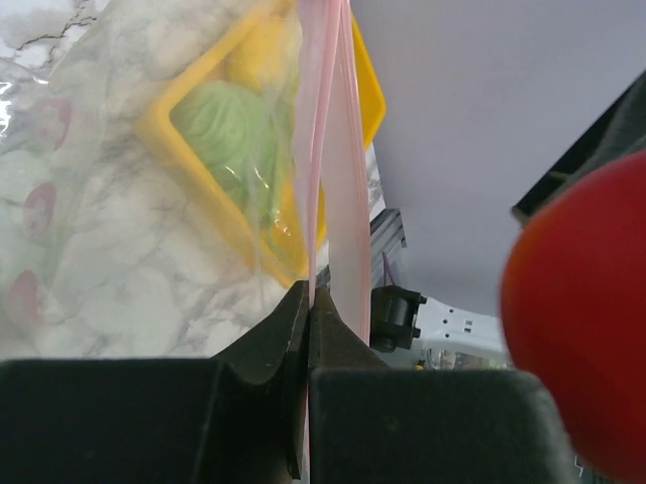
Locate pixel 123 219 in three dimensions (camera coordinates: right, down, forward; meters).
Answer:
(-0.178, -0.024, 0.346)

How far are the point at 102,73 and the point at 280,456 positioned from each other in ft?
1.192

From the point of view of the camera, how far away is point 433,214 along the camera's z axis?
2.619 feet

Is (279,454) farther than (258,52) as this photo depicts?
No

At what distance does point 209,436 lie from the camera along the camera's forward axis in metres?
0.035

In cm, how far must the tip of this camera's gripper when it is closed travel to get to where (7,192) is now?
25.8

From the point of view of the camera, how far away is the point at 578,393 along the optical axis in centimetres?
9.7

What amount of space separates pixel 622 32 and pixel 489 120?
19.8 cm

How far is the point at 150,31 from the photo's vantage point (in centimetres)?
36.3

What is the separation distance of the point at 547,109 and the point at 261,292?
0.518 m

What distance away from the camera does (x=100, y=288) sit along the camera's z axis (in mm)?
330

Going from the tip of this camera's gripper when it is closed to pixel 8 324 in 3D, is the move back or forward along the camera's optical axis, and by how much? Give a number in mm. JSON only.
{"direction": "forward", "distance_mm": 128}

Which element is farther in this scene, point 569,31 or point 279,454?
point 569,31

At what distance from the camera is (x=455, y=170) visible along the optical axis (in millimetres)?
732

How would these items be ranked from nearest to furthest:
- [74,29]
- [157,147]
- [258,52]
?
[74,29]
[157,147]
[258,52]

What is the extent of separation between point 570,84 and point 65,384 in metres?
0.717

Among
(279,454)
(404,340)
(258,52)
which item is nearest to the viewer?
(279,454)

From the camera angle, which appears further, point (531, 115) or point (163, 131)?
point (531, 115)

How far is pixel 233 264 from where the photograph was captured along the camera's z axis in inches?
17.99

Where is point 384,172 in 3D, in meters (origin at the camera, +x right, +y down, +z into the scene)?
(0.119, -0.151, 0.807)

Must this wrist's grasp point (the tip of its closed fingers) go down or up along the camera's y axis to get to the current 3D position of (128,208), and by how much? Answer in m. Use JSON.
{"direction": "up", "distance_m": 0.053}

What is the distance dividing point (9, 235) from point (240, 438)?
31.5cm

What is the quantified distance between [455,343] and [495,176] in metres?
0.349

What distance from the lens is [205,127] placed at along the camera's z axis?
1.091 ft

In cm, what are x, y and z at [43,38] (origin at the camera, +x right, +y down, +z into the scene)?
(-21.0, -15.5, 29.2)

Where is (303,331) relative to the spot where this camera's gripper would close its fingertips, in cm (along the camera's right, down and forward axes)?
(0.1, 0.2, -5.1)

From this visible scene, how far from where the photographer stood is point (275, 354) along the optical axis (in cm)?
8.2
